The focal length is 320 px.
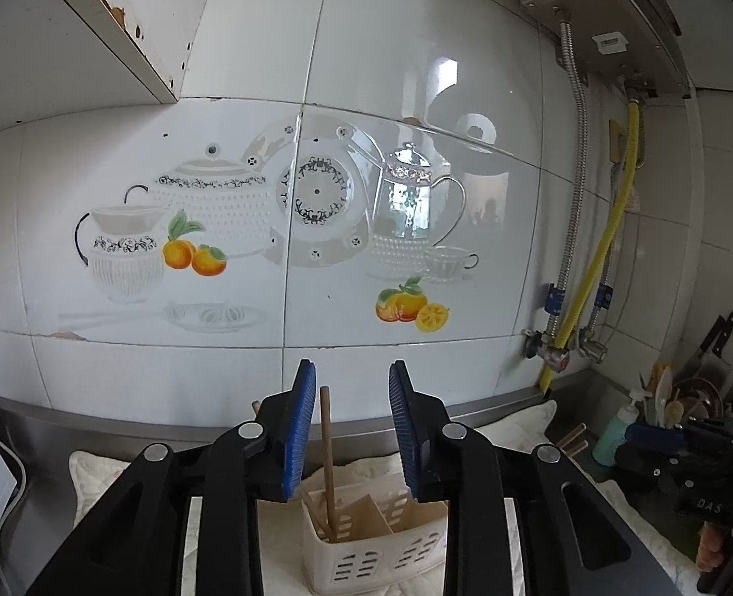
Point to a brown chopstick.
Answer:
(327,451)

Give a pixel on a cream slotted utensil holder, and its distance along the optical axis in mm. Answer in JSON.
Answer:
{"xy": [375, 560], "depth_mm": 215}

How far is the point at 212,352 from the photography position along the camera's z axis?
0.305 meters

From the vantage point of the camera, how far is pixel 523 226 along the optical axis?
1.299ft

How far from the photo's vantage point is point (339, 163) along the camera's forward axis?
29.2 cm

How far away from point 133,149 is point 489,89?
1.347 ft

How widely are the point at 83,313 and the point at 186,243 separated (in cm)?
15.1

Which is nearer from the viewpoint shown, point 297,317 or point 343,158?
point 343,158

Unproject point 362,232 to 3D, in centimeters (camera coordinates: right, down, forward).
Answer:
(-0.4, -6.7, 32.2)

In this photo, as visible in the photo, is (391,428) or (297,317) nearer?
(297,317)

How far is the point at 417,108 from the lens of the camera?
0.983 ft

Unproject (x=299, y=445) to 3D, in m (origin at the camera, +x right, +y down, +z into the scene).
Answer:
(-0.019, 0.043, 0.084)

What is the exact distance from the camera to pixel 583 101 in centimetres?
29.6

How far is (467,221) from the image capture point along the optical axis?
36.2 cm

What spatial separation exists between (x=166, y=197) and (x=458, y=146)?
317mm

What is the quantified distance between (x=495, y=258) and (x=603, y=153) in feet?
1.151

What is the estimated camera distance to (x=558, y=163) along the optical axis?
0.391 meters

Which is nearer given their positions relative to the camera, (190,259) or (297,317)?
(190,259)

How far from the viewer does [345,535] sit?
246 mm
